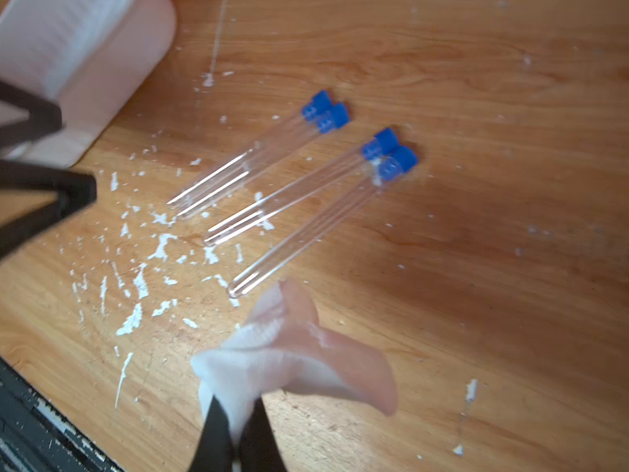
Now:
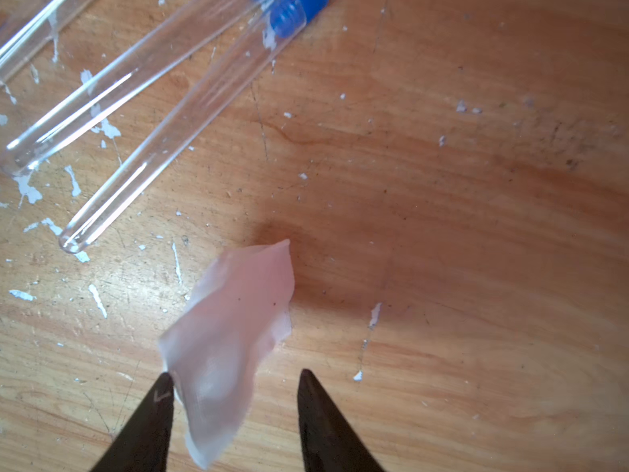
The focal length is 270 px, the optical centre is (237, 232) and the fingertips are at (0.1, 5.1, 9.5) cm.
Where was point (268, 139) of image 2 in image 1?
[374, 239]
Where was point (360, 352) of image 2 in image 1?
[458, 425]
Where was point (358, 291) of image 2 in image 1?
[453, 365]
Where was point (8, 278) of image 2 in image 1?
[184, 310]
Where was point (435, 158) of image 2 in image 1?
[514, 264]
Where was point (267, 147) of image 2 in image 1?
[373, 244]
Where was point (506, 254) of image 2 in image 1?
[605, 356]
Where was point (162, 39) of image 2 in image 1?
[308, 178]
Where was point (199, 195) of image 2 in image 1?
[322, 271]
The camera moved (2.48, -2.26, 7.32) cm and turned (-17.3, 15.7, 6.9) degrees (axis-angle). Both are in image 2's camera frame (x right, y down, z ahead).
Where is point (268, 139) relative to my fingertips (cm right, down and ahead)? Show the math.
Same point in image 1: (374, 239)
Lens distortion: small
With the camera's turn undone = (374, 239) rotated by (17.3, -15.7, -6.9) degrees = (289, 147)
Shift in x = 289 − 268 = 21 px
Pixels from centre = 289 − 237 = 52 px
Depth = (focal length × move right − pixels from centre × move ahead) / shift = (270 × 2.48 − 52 × 7.32) / 21 = (669.6 − 380.64) / 21 = 288.96 / 21 = 13.8 cm
Right of the camera ≈ 1.6 cm
Down from the camera ≈ -4.4 cm
Offset = (right, down, depth) − fingertips = (1.6, -4.4, 13.8) − (0.1, 5.1, 9.5) = (1.5, -9.5, 4.3) cm
Would closing now pinch that exact spot? no
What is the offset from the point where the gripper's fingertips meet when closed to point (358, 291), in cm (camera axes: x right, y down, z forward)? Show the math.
Same point in image 1: (453, 365)
Lens distortion: small, but non-square pixels can throw off triangulation
Depth by eye ≈ 13.7 cm
Right of the camera ≈ 6.1 cm
Down from the camera ≈ 2.8 cm
Offset = (right, down, depth) − fingertips = (6.1, 2.8, 13.7) − (0.1, 5.1, 9.5) = (6.0, -2.3, 4.2) cm
Would closing now pinch that exact spot? no
